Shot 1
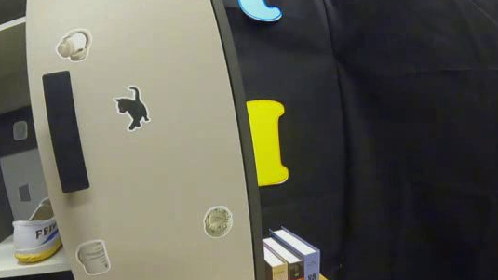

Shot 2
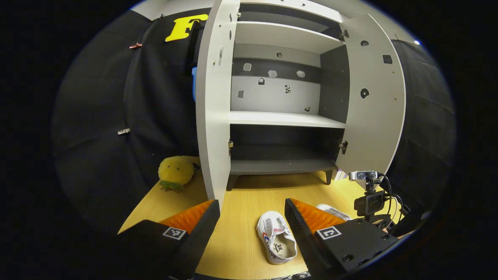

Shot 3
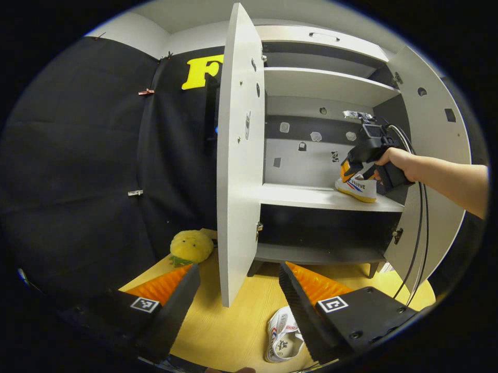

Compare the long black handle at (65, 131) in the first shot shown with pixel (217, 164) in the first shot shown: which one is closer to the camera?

the long black handle at (65, 131) in the first shot shown

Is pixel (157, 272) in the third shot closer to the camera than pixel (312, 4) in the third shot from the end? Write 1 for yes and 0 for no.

1

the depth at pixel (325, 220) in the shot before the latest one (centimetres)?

8.5 cm

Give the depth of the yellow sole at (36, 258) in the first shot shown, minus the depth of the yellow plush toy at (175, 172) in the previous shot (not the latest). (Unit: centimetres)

-16.4 cm

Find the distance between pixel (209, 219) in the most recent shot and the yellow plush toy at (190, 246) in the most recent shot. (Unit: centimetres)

37.0 cm

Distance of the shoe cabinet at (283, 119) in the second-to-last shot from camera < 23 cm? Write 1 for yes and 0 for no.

0

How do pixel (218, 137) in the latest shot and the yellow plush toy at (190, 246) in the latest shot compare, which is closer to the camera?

pixel (218, 137) in the latest shot

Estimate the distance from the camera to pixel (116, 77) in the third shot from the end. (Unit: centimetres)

32.5 cm

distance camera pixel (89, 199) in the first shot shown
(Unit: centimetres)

30.0 cm

